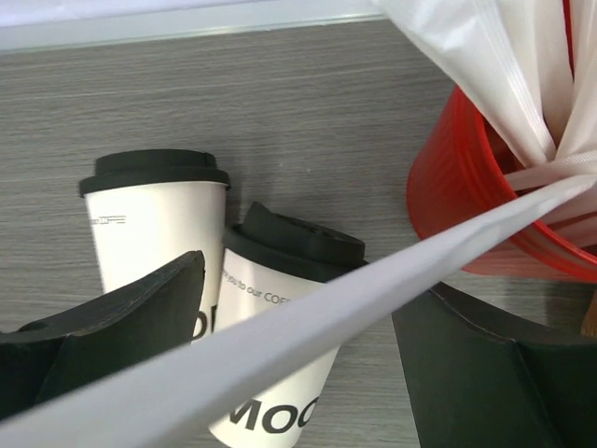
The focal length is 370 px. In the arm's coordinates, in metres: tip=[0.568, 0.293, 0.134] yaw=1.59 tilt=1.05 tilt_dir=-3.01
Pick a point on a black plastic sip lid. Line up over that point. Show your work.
Black plastic sip lid: at (144, 167)
Spot straight below the gripper: (300, 269)
Error right in the picture ≈ -0.085 m
Error up in the picture ≈ 0.054 m
Picture right, in the arm's axes = (cos(yaw), sin(yaw)) = (cos(1.59), sin(1.59)) = (-0.019, 1.000)
Picture up, in the arm's axes = (-sin(yaw), cos(yaw)) = (-1.000, -0.019)
Move = error right · picture right + error up · picture up = -0.085 · (-0.019, 1.000) + 0.054 · (-1.000, -0.019) = (-0.052, -0.086) m
Goal = tip + move = (0.568, 0.293) + (-0.052, -0.086) = (0.516, 0.207) m
Length of the move = √((-0.052)² + (-0.086)²) = 0.100 m
Lined up to begin with (within 0.02 m)? 0.100 ≥ 0.02, so no
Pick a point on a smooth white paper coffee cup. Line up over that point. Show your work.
Smooth white paper coffee cup: at (281, 257)
Spot straight below the gripper: (300, 269)
Error right in the picture ≈ -0.009 m
Error up in the picture ≈ 0.006 m
Picture right, in the arm's axes = (cos(yaw), sin(yaw)) = (cos(1.59), sin(1.59)) = (-0.019, 1.000)
Picture up, in the arm's axes = (-sin(yaw), cos(yaw)) = (-1.000, -0.019)
Move = error right · picture right + error up · picture up = -0.009 · (-0.019, 1.000) + 0.006 · (-1.000, -0.019) = (-0.006, -0.009) m
Goal = tip + move = (0.568, 0.293) + (-0.006, -0.009) = (0.562, 0.284) m
Length of the move = √((-0.006)² + (-0.009)²) = 0.011 m
Lined up to begin with (within 0.02 m)? 0.011 < 0.02, so yes
